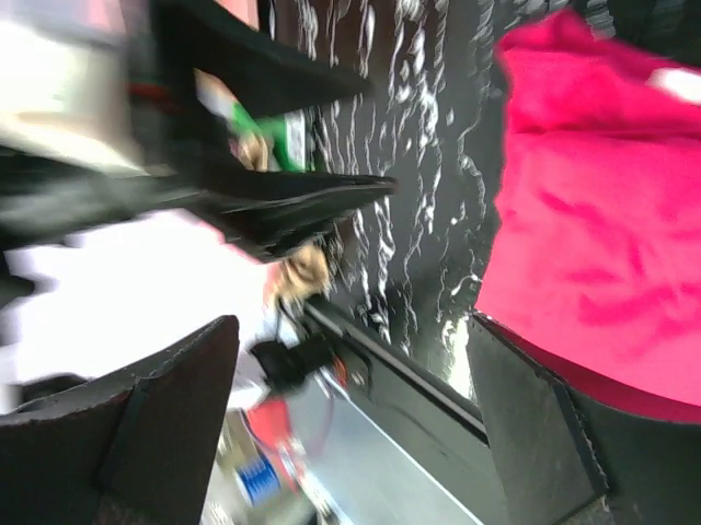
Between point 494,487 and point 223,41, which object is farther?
point 494,487

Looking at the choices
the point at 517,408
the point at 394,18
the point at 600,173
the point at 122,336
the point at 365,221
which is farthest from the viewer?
the point at 122,336

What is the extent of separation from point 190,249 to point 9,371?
21.48 inches

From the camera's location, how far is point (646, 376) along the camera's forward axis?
10.76 inches

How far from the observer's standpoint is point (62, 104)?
13.8 centimetres

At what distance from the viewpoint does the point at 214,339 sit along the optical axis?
12.4cm

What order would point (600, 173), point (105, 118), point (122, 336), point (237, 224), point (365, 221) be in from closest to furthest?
1. point (105, 118)
2. point (237, 224)
3. point (600, 173)
4. point (365, 221)
5. point (122, 336)

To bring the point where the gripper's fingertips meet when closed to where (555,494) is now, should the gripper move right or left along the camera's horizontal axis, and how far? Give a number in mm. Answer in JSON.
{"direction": "right", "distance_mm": 41}

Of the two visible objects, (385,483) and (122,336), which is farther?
(122,336)

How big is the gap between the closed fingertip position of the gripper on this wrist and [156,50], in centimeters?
13.3

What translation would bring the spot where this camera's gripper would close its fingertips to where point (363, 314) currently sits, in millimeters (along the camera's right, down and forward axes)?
(13, 46, 443)

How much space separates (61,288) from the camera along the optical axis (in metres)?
0.69

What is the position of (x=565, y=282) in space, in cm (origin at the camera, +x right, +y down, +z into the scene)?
(15.0, 1.1, 30.4)

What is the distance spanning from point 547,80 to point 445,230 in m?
0.17

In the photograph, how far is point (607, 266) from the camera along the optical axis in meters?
0.28

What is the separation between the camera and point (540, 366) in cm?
9.5

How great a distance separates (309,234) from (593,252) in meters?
0.19

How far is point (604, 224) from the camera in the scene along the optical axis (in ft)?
0.89

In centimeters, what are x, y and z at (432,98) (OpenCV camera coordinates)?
(7.1, -15.4, 39.1)

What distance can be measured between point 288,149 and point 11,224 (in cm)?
42.1

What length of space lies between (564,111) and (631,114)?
0.132 feet

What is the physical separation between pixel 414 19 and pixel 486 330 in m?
0.35

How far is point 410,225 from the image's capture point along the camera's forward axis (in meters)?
0.46

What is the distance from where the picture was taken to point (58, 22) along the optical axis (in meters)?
0.12

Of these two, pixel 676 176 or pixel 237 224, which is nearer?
pixel 237 224

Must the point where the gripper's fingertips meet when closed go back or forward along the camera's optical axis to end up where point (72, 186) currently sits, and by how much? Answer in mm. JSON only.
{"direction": "forward", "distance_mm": 47}

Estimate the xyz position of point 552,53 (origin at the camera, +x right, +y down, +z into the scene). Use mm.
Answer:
(128, -139, 274)
